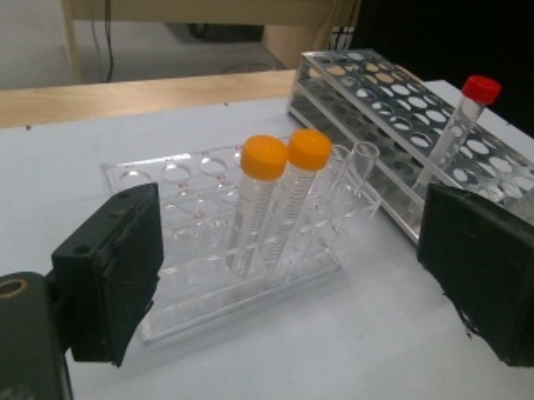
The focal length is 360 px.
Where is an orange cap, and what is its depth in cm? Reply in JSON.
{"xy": [264, 154], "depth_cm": 16.0}
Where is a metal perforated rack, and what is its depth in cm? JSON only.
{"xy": [357, 99], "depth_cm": 32.2}
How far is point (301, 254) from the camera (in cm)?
24.4
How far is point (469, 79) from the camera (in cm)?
23.8
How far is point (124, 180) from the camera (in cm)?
20.5
